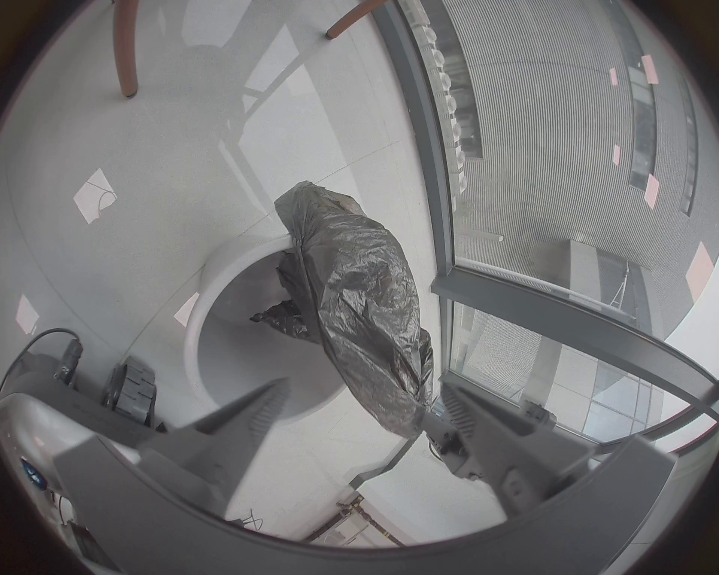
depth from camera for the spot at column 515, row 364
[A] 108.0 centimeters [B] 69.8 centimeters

[A]

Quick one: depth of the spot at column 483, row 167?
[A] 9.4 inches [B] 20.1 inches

[B]

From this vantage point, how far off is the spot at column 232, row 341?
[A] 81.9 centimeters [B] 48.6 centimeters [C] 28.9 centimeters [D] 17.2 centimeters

[C]

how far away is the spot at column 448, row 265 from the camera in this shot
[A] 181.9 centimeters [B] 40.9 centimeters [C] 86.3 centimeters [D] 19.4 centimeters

[C]

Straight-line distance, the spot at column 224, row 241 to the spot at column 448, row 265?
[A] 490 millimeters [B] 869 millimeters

[B]

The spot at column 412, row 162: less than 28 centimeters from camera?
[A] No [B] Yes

[A]

